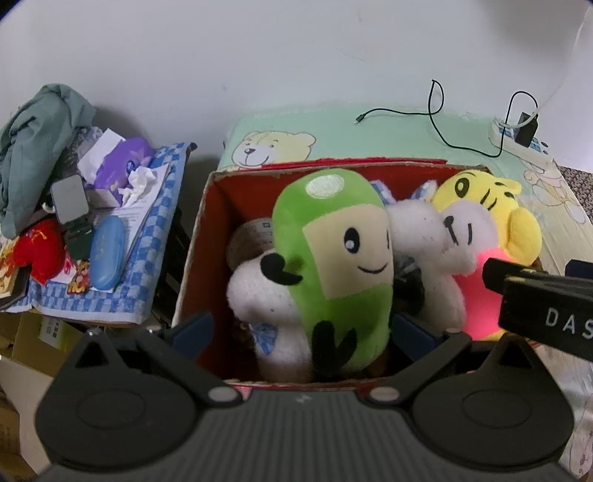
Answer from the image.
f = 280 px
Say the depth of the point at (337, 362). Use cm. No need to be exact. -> approximately 14 centimetres
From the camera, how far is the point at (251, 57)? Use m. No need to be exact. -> approximately 0.47 metres
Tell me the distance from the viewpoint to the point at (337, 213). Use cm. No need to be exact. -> approximately 15 centimetres
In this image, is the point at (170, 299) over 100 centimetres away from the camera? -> no
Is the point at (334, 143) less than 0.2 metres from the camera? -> no
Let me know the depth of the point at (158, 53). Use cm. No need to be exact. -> approximately 42 centimetres
